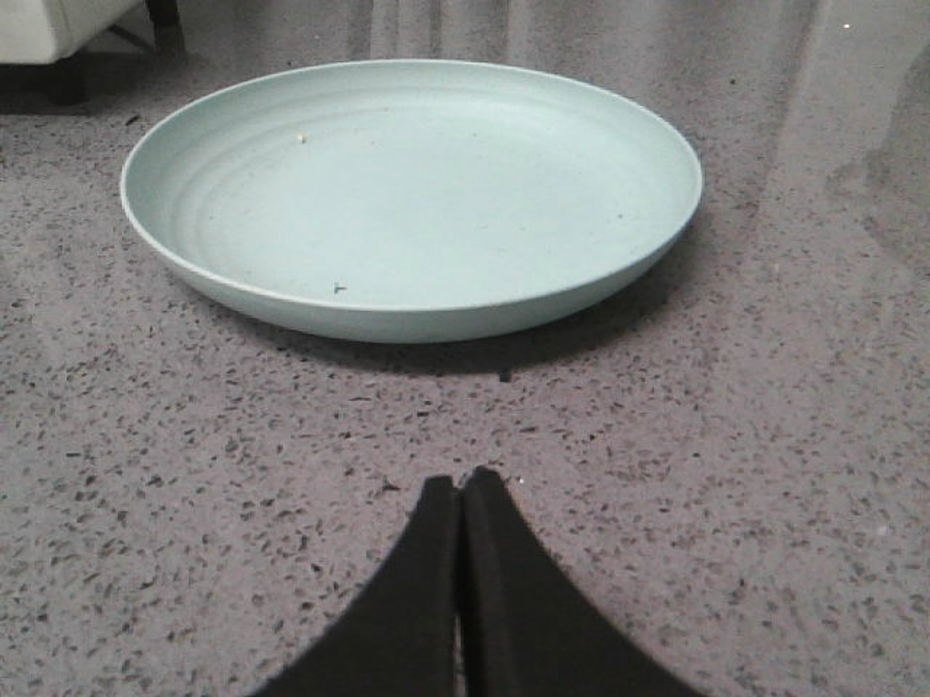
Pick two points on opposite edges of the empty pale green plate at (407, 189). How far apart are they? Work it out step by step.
Real size: about 18.2 cm
Edge pixels: (121, 201), (701, 201)
Size in pixels = 701 - 121 = 580 px
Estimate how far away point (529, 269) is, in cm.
24.3
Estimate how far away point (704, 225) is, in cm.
27.6
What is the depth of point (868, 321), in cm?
22.9
